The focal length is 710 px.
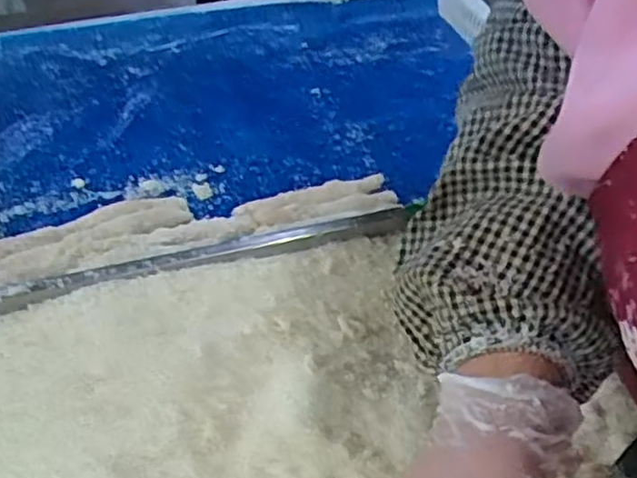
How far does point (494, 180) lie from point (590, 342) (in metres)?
0.082

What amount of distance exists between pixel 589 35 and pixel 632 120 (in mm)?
37

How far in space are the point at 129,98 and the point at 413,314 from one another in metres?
0.481

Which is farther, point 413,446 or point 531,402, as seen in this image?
point 413,446

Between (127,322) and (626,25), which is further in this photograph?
(127,322)

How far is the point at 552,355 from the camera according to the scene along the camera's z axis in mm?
289

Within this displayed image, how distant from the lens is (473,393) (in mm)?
281

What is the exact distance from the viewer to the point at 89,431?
397mm

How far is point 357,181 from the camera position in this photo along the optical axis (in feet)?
2.045

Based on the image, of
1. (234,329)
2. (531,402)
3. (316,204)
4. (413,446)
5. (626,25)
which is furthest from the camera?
(316,204)

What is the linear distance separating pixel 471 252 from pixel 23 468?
0.279 m

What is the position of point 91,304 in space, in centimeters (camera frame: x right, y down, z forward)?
(-14.1, 4.1, 43.9)

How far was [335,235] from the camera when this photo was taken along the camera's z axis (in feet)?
1.603

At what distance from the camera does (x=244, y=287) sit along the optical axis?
46.1 cm

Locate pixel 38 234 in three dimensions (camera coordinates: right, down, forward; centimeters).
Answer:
(-22.1, -0.4, 56.1)

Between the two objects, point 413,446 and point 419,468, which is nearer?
point 419,468

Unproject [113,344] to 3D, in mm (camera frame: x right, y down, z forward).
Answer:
(-124, 64, 424)

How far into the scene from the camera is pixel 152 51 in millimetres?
742

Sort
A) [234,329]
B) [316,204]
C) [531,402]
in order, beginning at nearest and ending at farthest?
[531,402], [234,329], [316,204]

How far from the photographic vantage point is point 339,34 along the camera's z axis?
0.811 metres

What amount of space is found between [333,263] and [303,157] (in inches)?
7.77

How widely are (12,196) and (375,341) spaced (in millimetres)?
347

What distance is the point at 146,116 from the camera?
68.5cm
